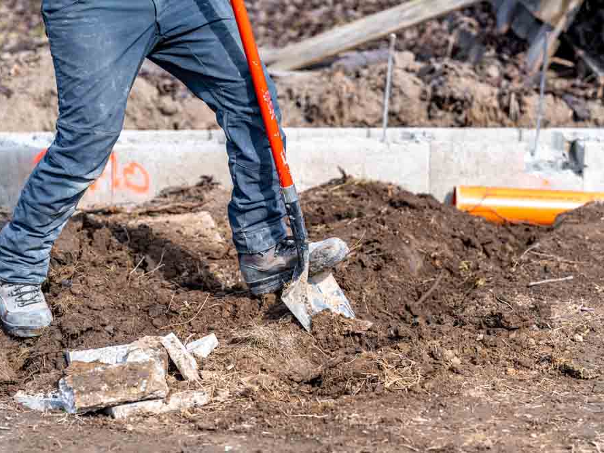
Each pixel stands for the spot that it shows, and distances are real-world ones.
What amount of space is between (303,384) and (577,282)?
2482 mm

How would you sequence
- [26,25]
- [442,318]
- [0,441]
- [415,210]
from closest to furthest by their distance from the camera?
[0,441] < [442,318] < [415,210] < [26,25]

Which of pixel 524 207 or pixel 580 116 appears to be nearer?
pixel 524 207

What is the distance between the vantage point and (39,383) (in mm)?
7142

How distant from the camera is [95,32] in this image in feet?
22.7

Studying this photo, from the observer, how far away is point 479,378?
23.3ft

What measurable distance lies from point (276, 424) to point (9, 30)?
661 inches

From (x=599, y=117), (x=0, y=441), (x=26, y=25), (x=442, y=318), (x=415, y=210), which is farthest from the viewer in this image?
(x=26, y=25)

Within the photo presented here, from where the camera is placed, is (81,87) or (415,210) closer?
(81,87)

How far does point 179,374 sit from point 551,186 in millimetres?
5507

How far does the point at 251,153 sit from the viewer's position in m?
7.85

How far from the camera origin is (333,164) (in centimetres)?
1186

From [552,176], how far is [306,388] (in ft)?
17.5

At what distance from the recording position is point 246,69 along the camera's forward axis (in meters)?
7.64

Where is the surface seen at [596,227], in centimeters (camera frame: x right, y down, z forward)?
(181, 1, 1017)

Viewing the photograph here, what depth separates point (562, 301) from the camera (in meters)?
8.64

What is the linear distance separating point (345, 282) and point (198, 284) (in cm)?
84

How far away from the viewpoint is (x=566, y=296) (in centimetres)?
875

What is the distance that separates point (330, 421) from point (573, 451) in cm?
102

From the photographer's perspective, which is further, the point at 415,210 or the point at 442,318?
the point at 415,210

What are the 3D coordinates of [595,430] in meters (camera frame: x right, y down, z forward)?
(1.10, 0.76, 6.18)

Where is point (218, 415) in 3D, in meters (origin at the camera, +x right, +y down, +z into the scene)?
(-0.33, 0.76, 6.60)

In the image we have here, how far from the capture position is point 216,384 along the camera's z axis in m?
7.01
